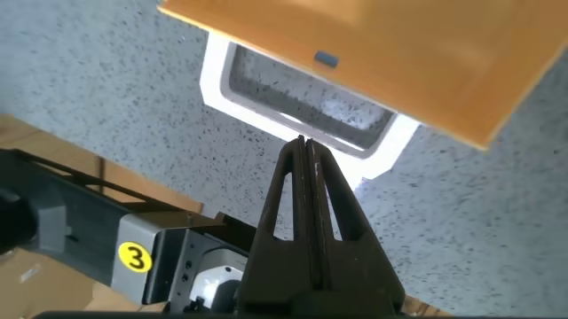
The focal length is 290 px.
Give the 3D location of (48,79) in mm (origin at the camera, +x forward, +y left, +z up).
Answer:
(281, 230, 82)

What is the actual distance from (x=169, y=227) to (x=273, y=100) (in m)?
0.24

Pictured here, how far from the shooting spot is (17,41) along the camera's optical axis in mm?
272

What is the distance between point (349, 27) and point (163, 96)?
166 mm

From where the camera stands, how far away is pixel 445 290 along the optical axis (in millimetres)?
262

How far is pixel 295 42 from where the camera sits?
0.20m

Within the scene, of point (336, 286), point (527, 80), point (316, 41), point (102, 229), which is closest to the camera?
point (336, 286)

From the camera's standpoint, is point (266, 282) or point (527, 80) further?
point (527, 80)

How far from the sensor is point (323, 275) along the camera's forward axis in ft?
0.24

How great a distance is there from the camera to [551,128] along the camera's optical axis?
0.625 feet

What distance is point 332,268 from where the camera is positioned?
0.07m

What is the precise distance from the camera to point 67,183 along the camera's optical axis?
1.221ft

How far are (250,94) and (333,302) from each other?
0.645 feet

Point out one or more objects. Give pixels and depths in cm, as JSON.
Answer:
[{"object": "handle", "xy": [382, 146], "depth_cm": 19.0}]

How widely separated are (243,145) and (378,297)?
0.20 meters

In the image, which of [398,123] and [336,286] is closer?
[336,286]

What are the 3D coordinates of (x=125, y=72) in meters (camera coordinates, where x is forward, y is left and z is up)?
(0.256, 0.140, 0.081)

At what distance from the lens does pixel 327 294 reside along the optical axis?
0.209ft
